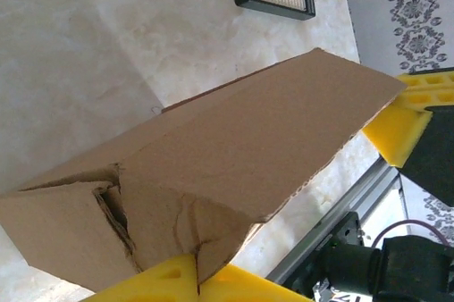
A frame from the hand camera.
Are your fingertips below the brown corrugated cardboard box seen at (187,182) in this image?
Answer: yes
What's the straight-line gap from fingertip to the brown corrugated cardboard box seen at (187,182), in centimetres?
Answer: 2.6
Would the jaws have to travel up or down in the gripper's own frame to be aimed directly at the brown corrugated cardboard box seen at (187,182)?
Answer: up
